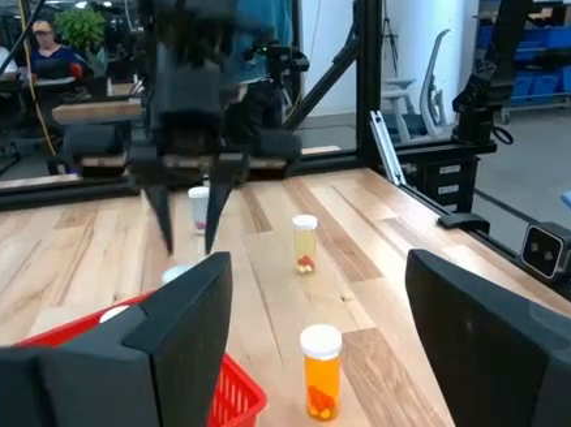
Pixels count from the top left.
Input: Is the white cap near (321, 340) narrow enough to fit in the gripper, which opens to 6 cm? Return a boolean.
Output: true
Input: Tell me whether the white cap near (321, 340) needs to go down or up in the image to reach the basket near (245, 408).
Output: down
